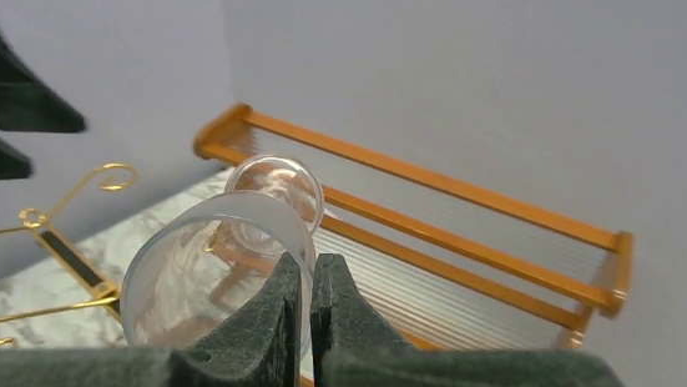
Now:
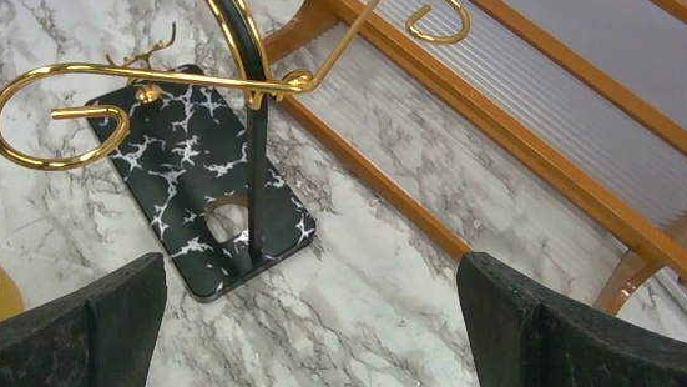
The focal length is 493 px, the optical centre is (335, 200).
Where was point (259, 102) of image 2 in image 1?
out of view
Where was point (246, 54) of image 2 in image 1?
hidden
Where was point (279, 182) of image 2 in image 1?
out of view
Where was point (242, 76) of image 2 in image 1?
hidden
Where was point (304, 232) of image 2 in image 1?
out of view
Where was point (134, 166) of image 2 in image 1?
out of view
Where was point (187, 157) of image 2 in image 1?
out of view
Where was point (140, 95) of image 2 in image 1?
hidden
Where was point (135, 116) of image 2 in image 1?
out of view
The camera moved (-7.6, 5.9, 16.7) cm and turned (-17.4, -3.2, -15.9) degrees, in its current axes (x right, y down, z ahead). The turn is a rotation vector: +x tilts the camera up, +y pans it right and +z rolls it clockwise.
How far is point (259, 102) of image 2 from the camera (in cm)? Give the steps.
Same point in image 1: out of view, so can't triangulate
Depth ≈ 27.4 cm
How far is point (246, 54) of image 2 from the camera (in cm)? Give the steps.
Same point in image 1: hidden, so can't triangulate
Depth ≈ 26.6 cm
